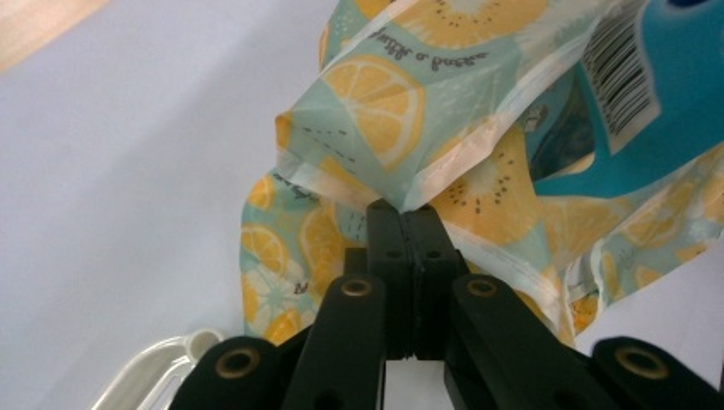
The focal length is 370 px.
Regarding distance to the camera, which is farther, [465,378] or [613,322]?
[613,322]

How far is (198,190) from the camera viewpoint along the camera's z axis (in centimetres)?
22.3

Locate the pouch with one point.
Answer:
[675, 77]

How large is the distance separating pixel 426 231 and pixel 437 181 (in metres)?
0.014

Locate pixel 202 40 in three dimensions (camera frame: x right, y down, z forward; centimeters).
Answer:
(-11.2, -11.6, 25.8)

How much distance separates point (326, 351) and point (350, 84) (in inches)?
2.65

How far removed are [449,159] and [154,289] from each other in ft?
0.596

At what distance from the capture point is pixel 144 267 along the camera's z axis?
0.667ft

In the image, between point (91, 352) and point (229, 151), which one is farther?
point (229, 151)

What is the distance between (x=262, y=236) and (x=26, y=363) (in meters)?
0.127

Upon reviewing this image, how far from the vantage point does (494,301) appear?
6.7 cm

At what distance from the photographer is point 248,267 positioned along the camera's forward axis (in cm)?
19.5

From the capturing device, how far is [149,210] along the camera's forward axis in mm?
214

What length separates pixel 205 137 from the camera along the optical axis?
0.236 m

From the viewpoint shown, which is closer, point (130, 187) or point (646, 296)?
point (130, 187)

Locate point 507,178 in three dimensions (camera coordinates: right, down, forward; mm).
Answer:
(41, -8, 105)

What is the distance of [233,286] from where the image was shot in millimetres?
210

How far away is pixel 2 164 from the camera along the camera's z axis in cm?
20.5
